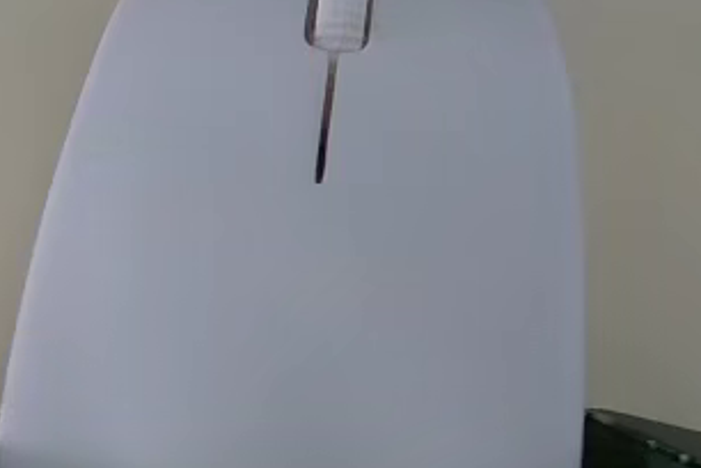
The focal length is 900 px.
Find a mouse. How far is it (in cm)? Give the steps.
Location: (289, 448)
Edge pixels: (14, 339), (582, 391)
Size in the image = sqrt((582 - 14)^2 + (391 - 339)^2) = 570 px
Actual size ≈ 5.7 cm
Distance from the camera = focal length * actual size / size in the image = 900 * 5.7 / 570 = 9.0 cm
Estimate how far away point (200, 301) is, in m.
0.09
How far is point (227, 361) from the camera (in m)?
0.09
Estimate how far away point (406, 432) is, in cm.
8.3
